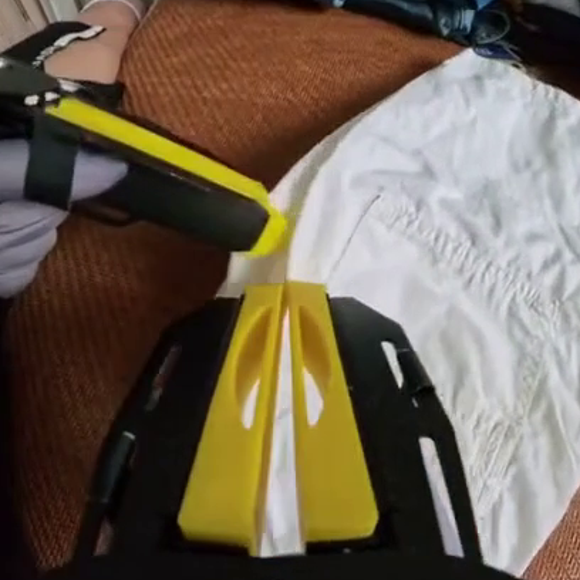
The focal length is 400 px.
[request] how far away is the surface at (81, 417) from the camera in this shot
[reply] 22.2 centimeters from the camera.
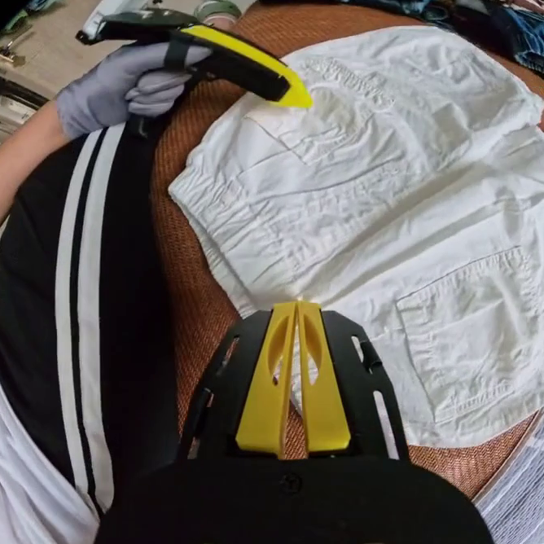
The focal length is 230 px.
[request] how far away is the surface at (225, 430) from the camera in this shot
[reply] 5.7 centimeters from the camera.
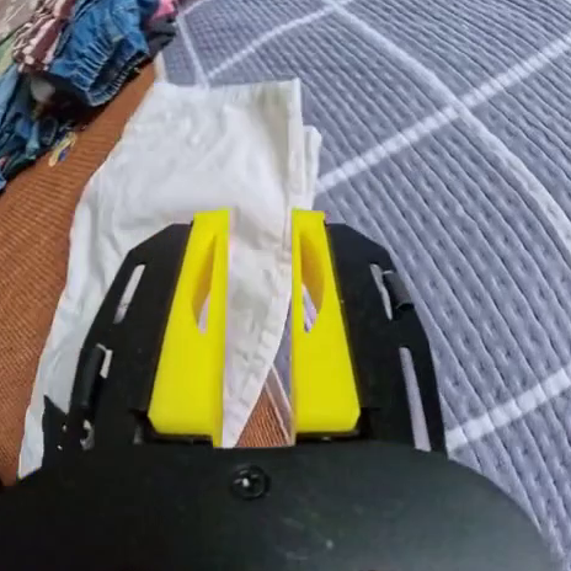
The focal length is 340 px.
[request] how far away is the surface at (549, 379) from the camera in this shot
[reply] 17.3 centimeters from the camera.
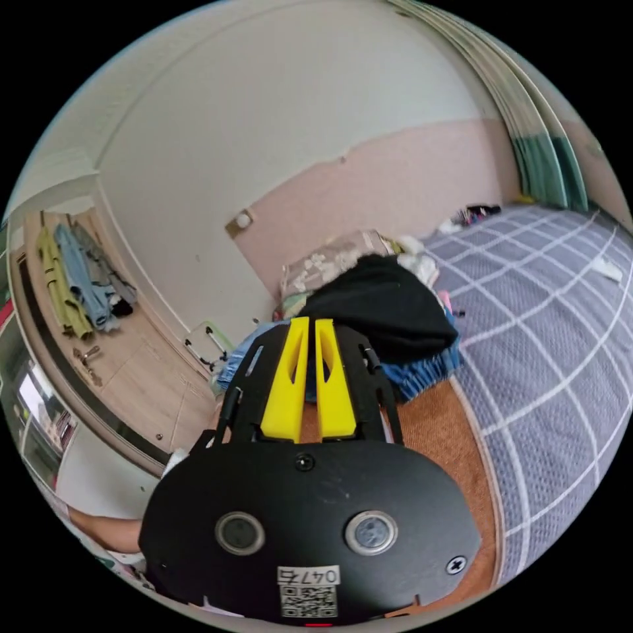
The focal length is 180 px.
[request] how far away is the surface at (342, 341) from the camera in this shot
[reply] 9.7 centimeters from the camera.
